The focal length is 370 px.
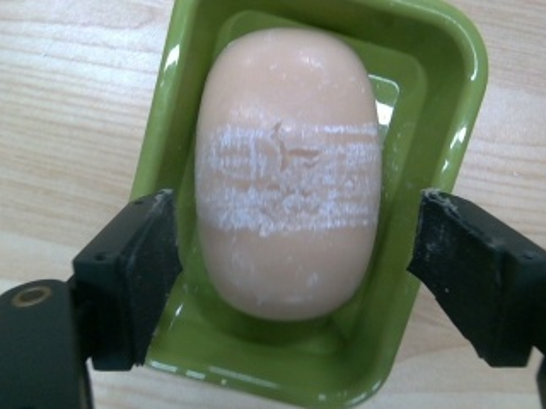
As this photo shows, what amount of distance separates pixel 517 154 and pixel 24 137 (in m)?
0.189

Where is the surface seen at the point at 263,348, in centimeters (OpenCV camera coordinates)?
(-0.3, 4.9, 12.5)

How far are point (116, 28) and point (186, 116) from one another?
5.2cm

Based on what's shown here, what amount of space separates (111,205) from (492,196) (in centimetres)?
14.8

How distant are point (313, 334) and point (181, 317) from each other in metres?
0.045

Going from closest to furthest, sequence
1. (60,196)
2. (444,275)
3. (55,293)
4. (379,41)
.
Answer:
(55,293) → (444,275) → (379,41) → (60,196)

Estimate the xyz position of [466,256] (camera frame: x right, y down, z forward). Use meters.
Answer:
(0.041, 0.011, 0.077)

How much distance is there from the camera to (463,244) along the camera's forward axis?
0.078 m

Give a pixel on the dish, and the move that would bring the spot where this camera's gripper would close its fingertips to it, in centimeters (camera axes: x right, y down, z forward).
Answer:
(169, 154), offset (-4.0, -2.1, -0.1)

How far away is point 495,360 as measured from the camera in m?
0.071

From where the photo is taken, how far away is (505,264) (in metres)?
0.068

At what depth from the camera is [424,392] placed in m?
0.155

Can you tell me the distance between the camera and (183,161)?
4.69 inches

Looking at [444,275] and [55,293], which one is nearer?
[55,293]

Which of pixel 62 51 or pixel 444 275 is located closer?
pixel 444 275

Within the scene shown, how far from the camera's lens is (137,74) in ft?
0.444

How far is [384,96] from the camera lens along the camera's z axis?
0.411 feet

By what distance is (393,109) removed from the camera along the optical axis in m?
0.126

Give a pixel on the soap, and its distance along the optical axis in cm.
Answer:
(290, 171), 7.6 cm
